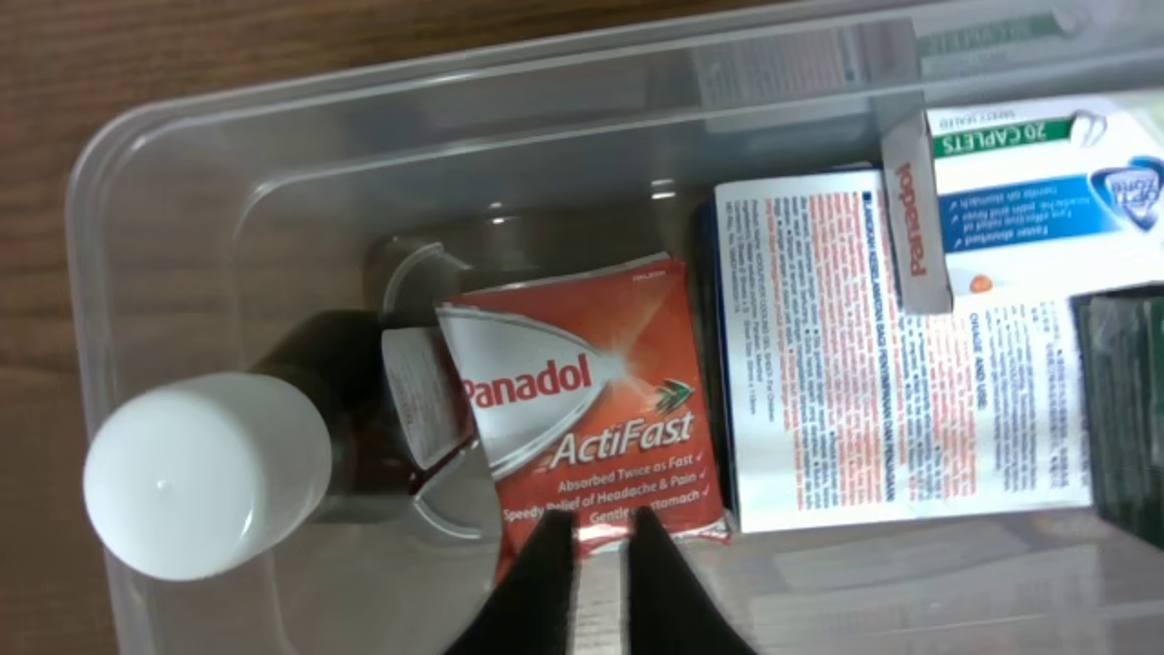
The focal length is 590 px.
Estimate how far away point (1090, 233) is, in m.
0.142
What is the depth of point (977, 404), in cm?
16.0
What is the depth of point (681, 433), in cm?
15.6
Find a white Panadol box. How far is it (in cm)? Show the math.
Position in the image: (1021, 179)
Edge pixels: (1021, 103), (1039, 298)
Size in the image = sqrt((1039 - 1021)^2 + (298 - 103)^2) = 196 px
Physical size ≈ 4.8 cm
Depth = focal length * physical size / size in the image = 590 * 4.8 / 196 = 14.4 cm
